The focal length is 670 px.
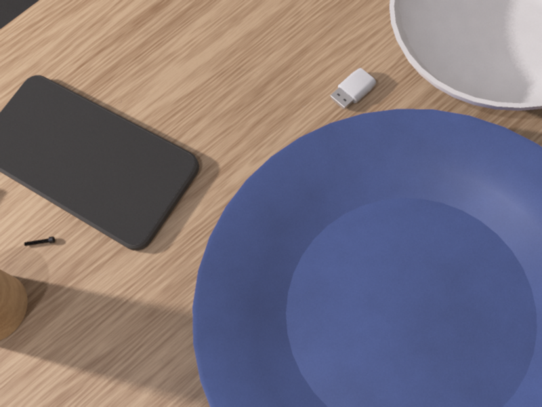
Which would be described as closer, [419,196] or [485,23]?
[419,196]

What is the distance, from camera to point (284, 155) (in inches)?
16.93

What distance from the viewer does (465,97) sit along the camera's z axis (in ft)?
1.343

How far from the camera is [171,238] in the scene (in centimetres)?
44.6

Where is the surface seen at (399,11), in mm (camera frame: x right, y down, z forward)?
(87, -129, 451)

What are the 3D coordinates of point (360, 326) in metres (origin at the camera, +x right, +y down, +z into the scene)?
(0.054, 0.074, 0.400)

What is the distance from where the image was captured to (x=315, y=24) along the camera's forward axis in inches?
19.39

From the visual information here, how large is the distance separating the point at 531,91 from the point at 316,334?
21.1cm

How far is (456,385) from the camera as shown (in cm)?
37.9

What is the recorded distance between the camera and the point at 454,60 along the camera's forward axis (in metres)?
0.458

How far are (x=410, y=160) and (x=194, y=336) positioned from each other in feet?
0.572

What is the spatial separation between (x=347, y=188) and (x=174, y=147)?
0.406 feet

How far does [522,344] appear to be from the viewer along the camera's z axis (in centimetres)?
38.2

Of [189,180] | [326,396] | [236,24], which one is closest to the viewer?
[326,396]

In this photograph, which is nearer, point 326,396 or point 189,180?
point 326,396

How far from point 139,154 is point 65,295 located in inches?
4.22

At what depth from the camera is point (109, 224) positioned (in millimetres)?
447
